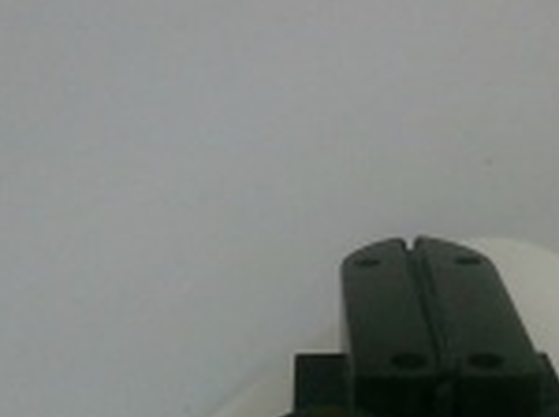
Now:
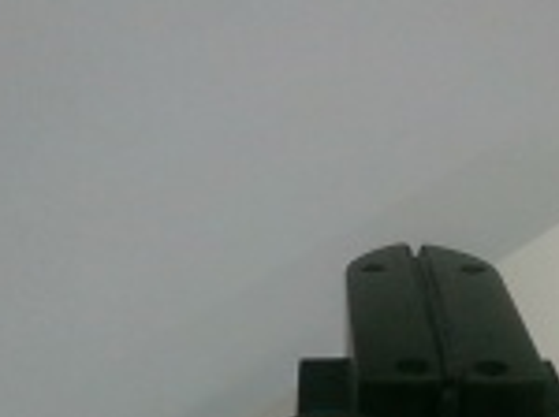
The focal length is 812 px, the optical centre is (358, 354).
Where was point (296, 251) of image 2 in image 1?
[96, 345]
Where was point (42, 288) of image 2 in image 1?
out of view
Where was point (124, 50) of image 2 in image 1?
out of view
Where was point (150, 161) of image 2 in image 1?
out of view
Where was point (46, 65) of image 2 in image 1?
out of view
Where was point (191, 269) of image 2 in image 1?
out of view
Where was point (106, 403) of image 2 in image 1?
out of view
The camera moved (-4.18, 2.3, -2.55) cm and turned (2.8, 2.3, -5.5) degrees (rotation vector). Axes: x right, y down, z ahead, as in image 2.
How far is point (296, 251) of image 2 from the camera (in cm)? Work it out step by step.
Match in image 1: (96, 345)
Lens distortion: small
With the camera's turn undone = (96, 345) rotated by (-2.8, -2.3, 5.5) degrees = (60, 358)
Disparity in x = 60 - 296 = -236 px
Pixels from centre = 60 - 358 = -298 px
Depth = (focal length * move right - pixels from centre * move ahead) / disparity = (812 * (-4.18) - (-298) * (-2.55)) / (-236) = (-3394.16 - 759.9) / (-236) = -4154.06 / (-236) = 17.6 cm
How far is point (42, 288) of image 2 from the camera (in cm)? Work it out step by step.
Match in image 1: out of view, so can't triangulate
Depth: about 16.8 cm
